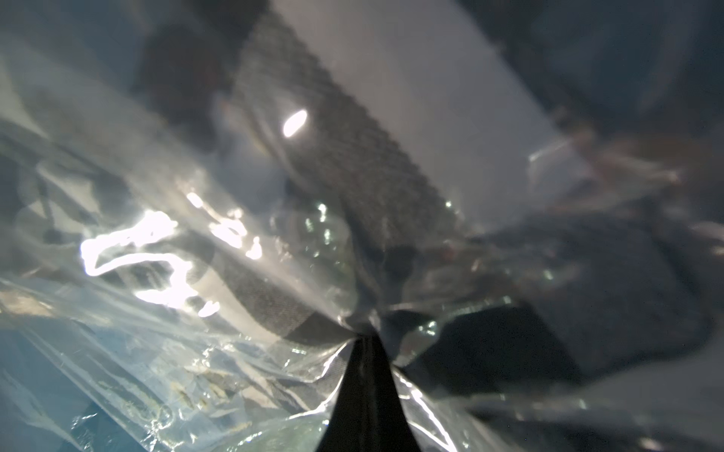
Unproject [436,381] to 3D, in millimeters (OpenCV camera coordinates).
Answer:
(28, 52, 89)

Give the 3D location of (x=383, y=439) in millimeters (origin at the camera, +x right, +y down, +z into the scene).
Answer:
(6, 45, 57)

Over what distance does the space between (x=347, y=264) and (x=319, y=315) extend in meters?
0.026

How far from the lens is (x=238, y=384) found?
0.129 metres

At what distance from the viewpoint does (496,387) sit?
0.267 feet

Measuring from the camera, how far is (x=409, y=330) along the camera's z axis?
0.084 meters

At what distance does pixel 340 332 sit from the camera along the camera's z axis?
0.320ft

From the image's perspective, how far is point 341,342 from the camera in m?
0.100

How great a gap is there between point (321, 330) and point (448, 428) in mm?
59

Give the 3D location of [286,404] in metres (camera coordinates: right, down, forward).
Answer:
(-0.036, 0.084, 0.126)

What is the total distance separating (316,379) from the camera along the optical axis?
0.363 feet

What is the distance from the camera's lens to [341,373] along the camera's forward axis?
10.6 cm

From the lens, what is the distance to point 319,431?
0.125 m

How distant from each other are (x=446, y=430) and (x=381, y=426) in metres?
0.055

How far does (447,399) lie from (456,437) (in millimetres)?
18

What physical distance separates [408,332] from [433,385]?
0.024m

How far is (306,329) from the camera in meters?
0.103

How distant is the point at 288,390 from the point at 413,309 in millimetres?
80
